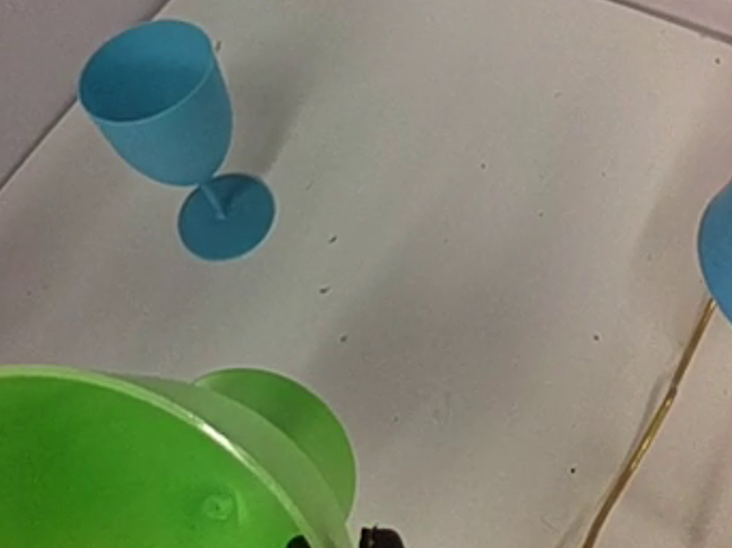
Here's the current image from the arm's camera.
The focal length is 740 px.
Range to point column 581, row 384? (in m) Number only.
Answer: 0.450
Distance between point column 572, row 330 and point column 221, row 534 please
(in m) Number only.
Answer: 0.342
What's the depth to point column 572, row 330? (in m) Number only.
Answer: 0.467
From this vantage point, how far off is point column 694, row 210? (in m) Number only.
Answer: 0.490
I'm wondering how far point column 581, row 384 is from point column 499, row 523. (in m) Number only.
Answer: 0.101
